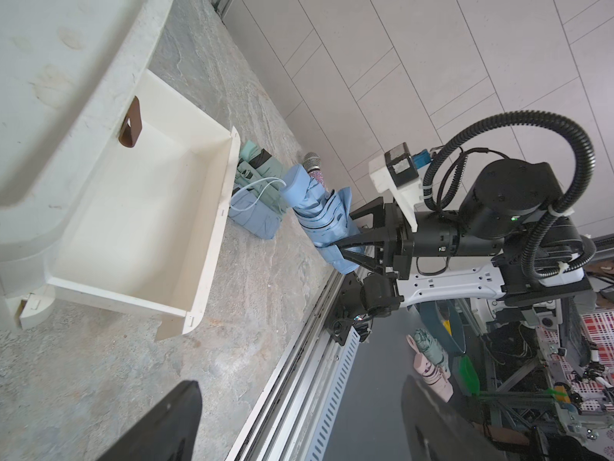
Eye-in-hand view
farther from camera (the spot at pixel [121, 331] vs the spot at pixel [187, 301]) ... the spot at pixel [121, 331]
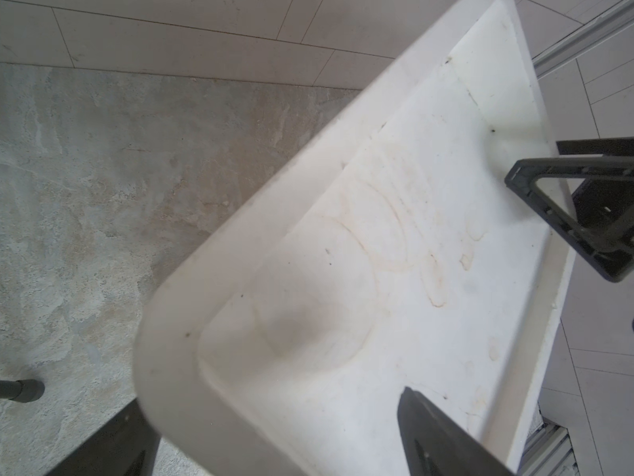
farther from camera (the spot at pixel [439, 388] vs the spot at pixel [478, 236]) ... the spot at pixel [478, 236]
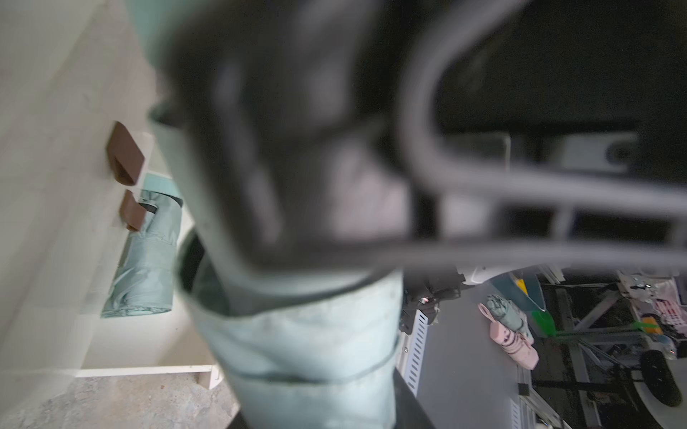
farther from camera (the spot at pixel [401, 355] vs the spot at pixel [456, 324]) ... the spot at pixel [456, 324]
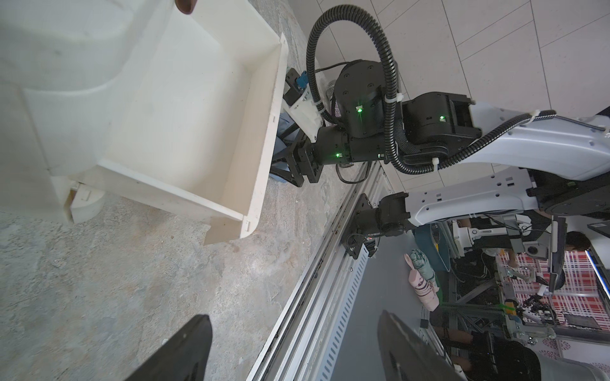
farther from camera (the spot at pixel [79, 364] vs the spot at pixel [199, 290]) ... the spot at pixel [199, 290]
